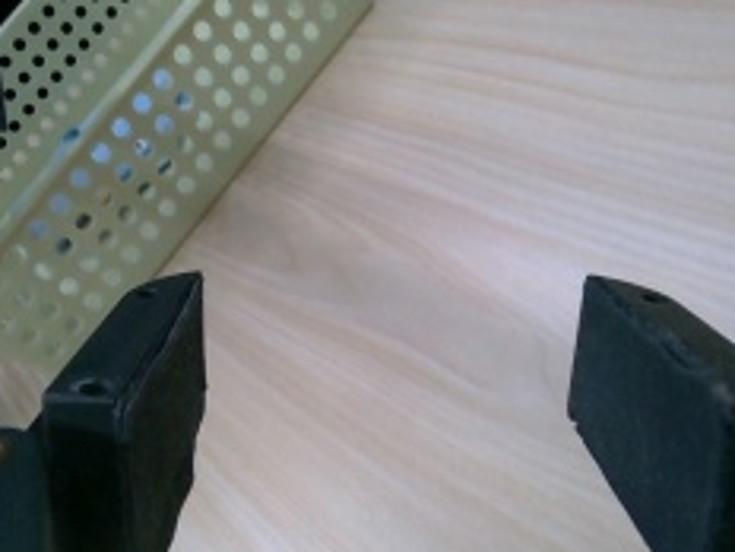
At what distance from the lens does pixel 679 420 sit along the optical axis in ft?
0.252

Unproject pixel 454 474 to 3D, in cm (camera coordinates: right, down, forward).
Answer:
(2.8, 6.5, 22.8)

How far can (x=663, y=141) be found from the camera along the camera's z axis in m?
0.253

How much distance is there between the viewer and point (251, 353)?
0.300 metres

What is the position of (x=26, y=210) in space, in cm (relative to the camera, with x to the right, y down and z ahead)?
(-14.9, -2.8, 29.2)

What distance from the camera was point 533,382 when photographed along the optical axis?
23.2 centimetres

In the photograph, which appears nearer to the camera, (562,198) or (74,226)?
(562,198)

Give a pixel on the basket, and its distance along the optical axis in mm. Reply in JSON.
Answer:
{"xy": [125, 125], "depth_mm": 314}

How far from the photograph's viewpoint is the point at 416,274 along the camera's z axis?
276 mm

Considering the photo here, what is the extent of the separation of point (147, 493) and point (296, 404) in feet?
0.673

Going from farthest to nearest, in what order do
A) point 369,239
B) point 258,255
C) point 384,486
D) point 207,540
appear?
point 258,255 > point 369,239 > point 207,540 > point 384,486

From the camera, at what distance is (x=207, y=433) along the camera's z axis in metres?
0.289

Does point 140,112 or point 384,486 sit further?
point 140,112

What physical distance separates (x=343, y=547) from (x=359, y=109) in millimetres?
209

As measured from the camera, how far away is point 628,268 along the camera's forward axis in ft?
0.772

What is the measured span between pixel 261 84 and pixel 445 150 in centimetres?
11.1

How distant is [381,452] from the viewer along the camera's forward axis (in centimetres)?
24.5

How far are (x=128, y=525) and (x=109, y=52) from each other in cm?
48.5
